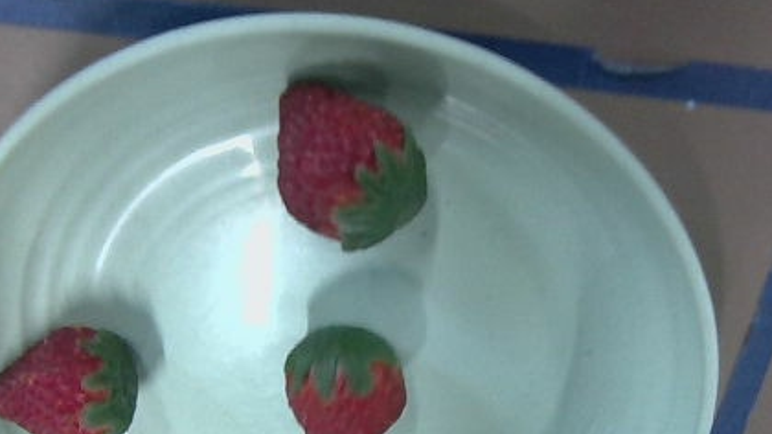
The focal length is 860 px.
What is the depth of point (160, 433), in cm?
24.5
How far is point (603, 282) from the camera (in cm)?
21.5
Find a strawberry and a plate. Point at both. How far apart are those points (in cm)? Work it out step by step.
Strawberry: pixel (68, 388), depth ~ 21.2 cm
Plate: pixel (543, 306), depth ~ 22.4 cm
Difference across the image ~ 12.0 cm
Depth difference = 22.4 - 21.2 = 1.2 cm
Distance = sqrt(difference across the image**2 + depth difference**2) = sqrt(12.0**2 + 1.2**2) = 12.1 cm
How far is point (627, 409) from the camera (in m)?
0.232
